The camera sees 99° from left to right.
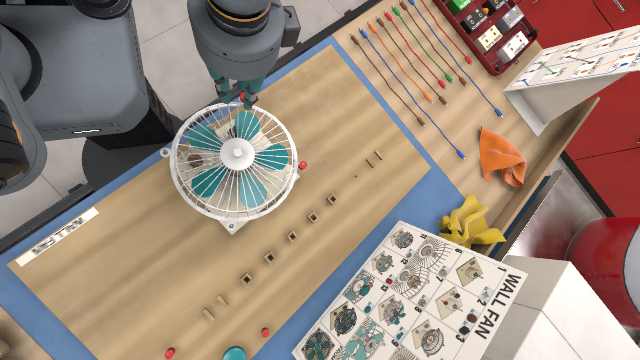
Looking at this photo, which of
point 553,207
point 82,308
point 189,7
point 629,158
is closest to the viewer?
point 189,7

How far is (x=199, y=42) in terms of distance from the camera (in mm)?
293

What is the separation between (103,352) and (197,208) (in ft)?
1.106

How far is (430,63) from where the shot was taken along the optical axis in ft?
2.893

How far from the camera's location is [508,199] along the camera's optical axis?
2.895ft

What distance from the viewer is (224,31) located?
280 millimetres

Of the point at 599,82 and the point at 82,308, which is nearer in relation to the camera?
the point at 82,308

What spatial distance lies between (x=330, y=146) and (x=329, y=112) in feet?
0.311

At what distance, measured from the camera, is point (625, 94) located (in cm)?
163.4

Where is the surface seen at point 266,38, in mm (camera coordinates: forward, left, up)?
(292, 57, 151)

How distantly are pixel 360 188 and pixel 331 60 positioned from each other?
1.205ft

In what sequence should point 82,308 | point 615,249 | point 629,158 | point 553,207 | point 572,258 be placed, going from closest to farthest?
1. point 82,308
2. point 615,249
3. point 572,258
4. point 553,207
5. point 629,158

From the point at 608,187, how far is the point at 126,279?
9.638ft

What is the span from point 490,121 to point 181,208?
962 millimetres

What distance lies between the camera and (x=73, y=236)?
0.540 m

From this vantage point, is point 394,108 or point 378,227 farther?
point 394,108

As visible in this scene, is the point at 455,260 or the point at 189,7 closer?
the point at 189,7

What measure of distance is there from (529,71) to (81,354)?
145.1cm

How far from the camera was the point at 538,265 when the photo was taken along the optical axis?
2.302ft

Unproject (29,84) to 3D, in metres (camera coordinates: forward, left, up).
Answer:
(0.415, 0.439, 0.144)

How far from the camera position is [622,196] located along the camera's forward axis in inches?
79.02

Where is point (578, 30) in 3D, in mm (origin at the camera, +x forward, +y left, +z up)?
(1602, -1509, 873)

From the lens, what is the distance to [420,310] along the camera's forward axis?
560 mm
